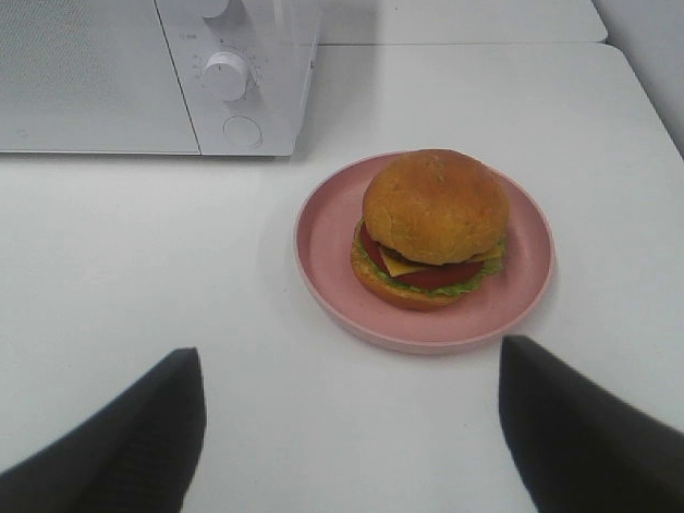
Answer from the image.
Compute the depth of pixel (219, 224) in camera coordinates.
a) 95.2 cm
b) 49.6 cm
b)
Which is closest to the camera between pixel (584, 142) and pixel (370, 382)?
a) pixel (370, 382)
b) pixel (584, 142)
a)
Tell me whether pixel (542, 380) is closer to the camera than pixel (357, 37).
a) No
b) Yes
b)
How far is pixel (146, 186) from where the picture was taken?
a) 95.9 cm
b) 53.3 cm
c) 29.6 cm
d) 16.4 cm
b)
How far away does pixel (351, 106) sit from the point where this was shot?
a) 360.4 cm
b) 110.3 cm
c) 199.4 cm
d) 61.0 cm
d)
